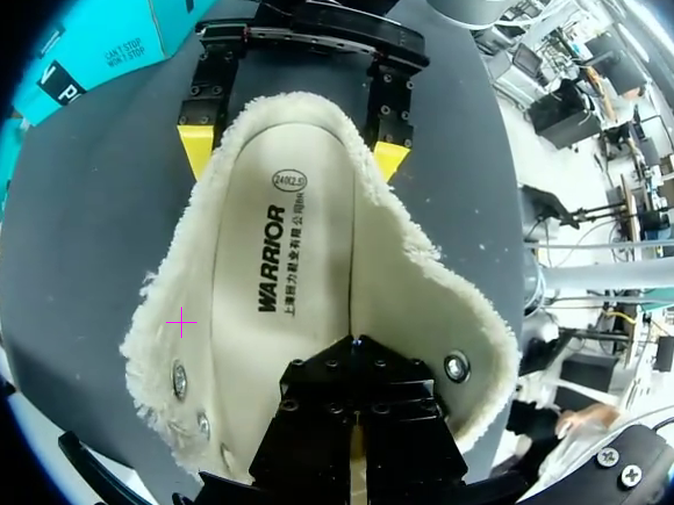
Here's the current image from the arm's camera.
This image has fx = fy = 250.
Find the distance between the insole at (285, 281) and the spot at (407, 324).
5.7 centimetres

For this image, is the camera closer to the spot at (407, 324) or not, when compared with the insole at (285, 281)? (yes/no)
Yes

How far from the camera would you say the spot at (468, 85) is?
19.6 centimetres

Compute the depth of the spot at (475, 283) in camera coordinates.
16.5 centimetres

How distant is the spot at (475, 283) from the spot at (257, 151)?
17.2 centimetres

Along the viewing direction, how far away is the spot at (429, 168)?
16.6 centimetres

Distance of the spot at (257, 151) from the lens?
10.7 centimetres

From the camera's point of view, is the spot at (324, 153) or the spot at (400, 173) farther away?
The spot at (400, 173)

